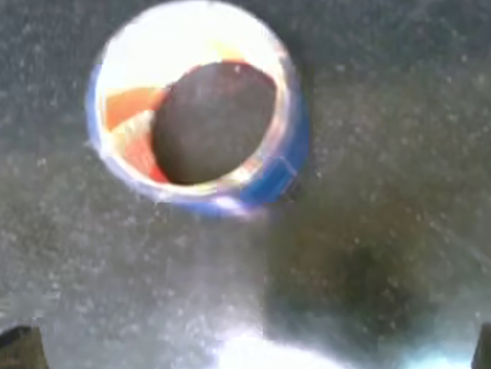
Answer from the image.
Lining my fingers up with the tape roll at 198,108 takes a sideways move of 36 millimetres to the left.
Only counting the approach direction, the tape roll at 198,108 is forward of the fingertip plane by 164 millimetres.
